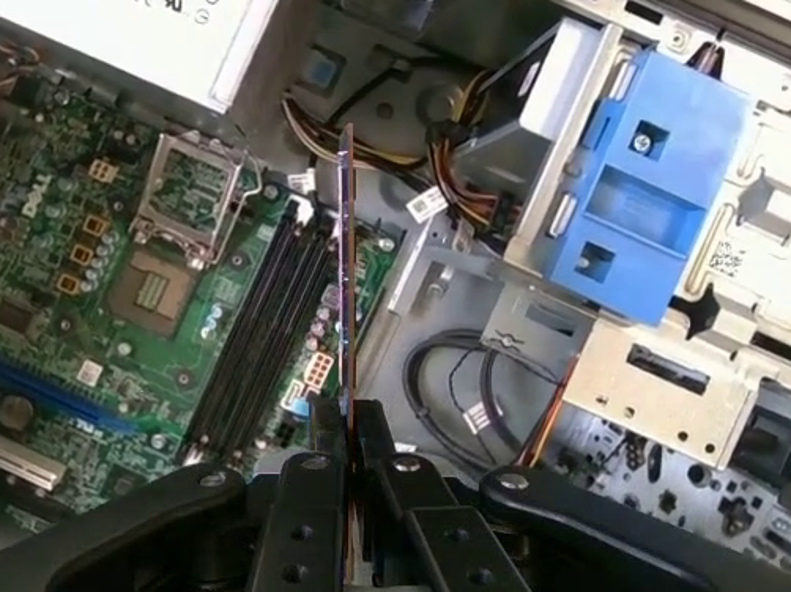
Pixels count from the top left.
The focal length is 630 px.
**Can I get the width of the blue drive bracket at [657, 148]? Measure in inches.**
1.7 in

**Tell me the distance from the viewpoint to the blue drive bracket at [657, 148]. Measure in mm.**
202 mm

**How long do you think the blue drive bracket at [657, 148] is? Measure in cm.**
8.1 cm

